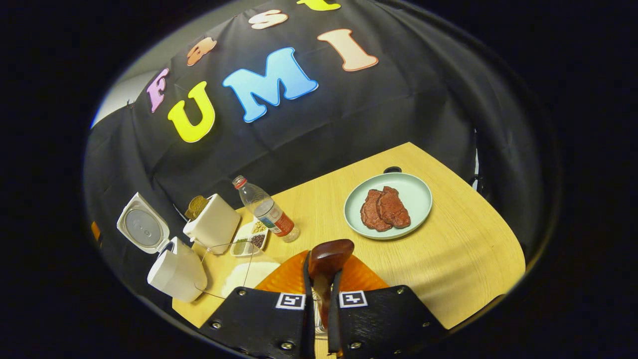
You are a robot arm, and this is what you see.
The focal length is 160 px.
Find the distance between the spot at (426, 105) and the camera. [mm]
about 487 mm
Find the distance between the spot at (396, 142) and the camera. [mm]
about 596 mm
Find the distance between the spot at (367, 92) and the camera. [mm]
about 504 mm
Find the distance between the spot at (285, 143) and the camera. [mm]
about 627 mm
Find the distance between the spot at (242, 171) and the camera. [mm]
about 687 mm
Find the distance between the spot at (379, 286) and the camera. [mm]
about 76 mm
